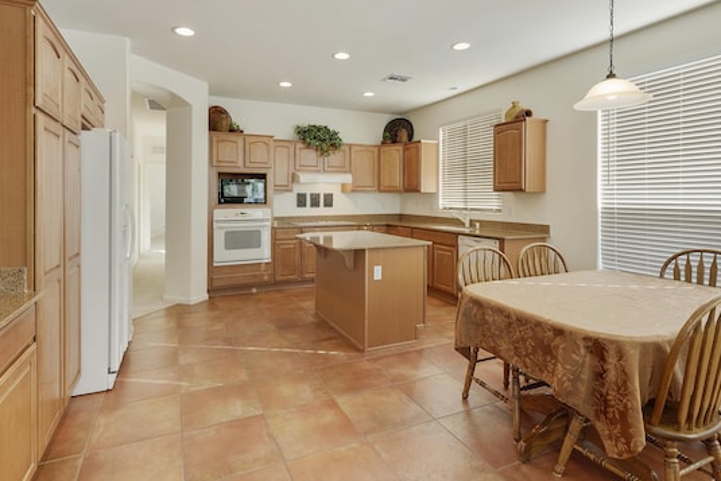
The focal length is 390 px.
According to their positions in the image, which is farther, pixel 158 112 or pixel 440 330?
pixel 158 112

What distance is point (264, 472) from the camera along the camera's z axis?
1.91 metres

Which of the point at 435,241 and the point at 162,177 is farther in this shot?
the point at 162,177

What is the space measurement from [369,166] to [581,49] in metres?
3.28

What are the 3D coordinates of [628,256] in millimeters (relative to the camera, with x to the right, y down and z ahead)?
(2424, 141, 3702)

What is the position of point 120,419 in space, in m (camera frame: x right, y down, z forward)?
(-1.44, 1.07, 2.30)

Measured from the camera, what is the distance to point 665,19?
330 centimetres

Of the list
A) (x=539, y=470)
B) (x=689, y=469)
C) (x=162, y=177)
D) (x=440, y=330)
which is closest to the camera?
(x=689, y=469)

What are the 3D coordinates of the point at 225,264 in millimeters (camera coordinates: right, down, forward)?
(-1785, 315, 5101)

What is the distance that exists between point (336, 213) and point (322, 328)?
112 inches

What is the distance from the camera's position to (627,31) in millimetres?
3514

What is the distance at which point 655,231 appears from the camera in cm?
351

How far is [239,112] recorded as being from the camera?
5.69 meters

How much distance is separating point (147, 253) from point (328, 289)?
267 inches

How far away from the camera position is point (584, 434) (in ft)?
7.15

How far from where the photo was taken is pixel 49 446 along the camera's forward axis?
203 centimetres

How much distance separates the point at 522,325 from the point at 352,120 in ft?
17.4

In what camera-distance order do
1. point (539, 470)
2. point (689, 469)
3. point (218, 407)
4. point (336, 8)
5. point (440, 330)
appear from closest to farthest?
1. point (689, 469)
2. point (539, 470)
3. point (218, 407)
4. point (336, 8)
5. point (440, 330)

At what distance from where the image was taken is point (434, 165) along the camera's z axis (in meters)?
6.09

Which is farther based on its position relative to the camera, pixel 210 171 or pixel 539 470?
pixel 210 171

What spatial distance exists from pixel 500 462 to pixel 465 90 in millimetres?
4687

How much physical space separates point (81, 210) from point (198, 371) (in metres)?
1.42

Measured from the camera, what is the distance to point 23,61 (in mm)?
1589
